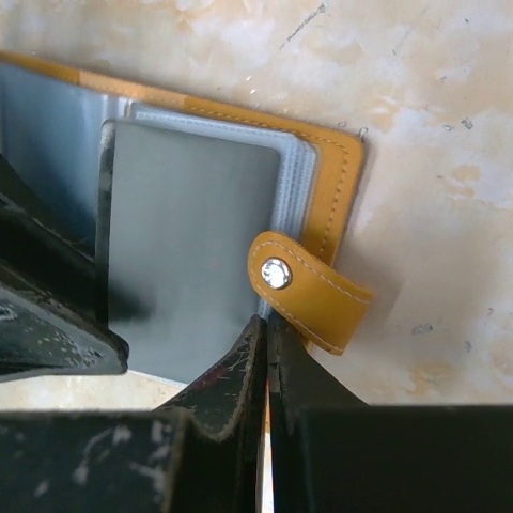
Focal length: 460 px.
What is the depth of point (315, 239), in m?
0.140
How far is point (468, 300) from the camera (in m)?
0.128
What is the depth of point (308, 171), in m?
0.136
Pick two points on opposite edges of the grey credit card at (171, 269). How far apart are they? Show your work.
Physical size: about 8.4 cm
Edges: (154, 374), (194, 134)
Size in pixels = sqrt((194 - 154)^2 + (374 - 134)^2) = 243 px
